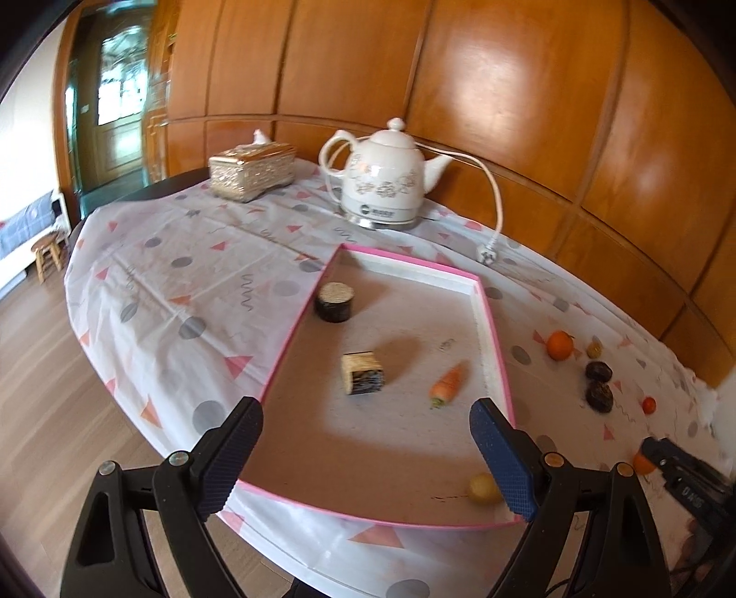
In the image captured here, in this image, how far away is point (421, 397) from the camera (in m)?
0.233

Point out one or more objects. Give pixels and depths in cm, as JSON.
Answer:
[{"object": "pink-rimmed tray", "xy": [499, 359], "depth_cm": 24.5}, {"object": "yellow-green fruit", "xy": [483, 489], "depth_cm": 16.4}, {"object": "carrot", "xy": [447, 383], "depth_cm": 22.5}, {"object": "tan block", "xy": [362, 374], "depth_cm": 20.6}, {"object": "white kettle", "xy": [384, 181], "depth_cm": 41.9}, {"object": "gold tissue box", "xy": [252, 171], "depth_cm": 47.1}]

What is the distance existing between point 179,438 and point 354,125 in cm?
67.2

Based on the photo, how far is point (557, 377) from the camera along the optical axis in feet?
0.933

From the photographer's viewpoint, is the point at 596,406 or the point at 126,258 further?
the point at 126,258

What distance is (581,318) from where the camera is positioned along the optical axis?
0.377m

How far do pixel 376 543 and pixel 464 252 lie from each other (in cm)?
44.8

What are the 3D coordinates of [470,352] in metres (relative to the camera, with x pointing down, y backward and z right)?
(0.034, -0.283, 0.111)

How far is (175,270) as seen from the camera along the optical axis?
0.308 m

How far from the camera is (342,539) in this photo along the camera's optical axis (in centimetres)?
14.5

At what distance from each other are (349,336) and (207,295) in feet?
0.560

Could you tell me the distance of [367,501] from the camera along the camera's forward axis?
16.2 cm

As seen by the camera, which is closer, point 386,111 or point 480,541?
point 480,541

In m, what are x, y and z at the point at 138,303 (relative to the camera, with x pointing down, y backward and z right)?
(-0.019, -0.252, -0.266)

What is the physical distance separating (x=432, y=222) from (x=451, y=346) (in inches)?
13.47

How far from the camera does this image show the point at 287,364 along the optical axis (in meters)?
0.221

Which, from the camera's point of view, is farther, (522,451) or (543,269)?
(543,269)

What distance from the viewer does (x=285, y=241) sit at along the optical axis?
15.58 inches
